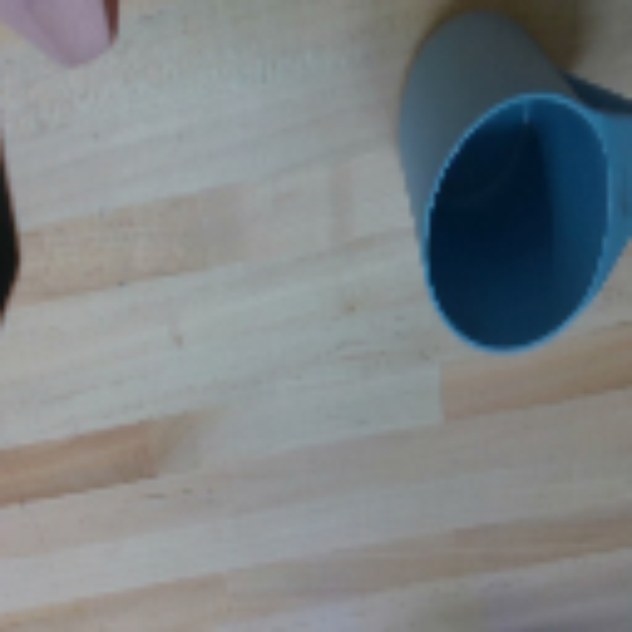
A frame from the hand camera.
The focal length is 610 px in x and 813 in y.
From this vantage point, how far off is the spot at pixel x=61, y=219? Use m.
0.355 meters
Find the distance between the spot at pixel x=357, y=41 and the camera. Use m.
0.318 meters
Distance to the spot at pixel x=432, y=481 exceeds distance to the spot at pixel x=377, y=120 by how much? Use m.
0.093 meters
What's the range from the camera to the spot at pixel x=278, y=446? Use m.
0.416 meters
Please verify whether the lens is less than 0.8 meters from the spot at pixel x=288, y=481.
Yes
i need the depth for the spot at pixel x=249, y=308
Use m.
0.377 meters
